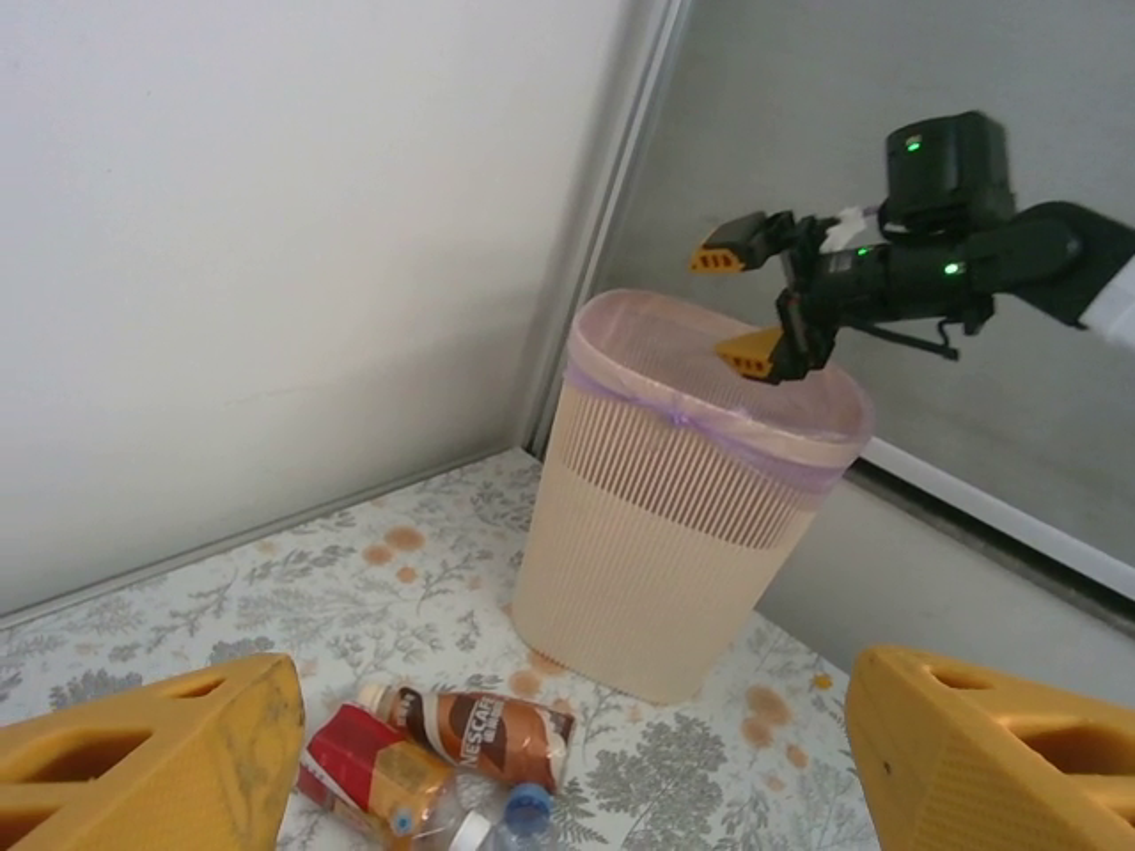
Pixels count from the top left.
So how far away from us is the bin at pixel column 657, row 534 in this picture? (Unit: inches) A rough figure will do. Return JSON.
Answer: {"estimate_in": 21}
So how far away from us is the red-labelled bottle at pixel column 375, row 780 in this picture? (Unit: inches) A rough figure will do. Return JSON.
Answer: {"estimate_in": 17}
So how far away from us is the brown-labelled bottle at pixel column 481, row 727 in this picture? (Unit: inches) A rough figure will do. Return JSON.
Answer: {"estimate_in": 20}
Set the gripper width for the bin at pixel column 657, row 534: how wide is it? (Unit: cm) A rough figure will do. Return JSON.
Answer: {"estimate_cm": 21}
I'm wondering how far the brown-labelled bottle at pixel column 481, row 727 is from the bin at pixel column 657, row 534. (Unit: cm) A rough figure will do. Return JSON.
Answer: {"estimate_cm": 19}
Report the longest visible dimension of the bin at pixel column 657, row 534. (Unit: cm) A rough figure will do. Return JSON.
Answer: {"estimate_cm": 37}
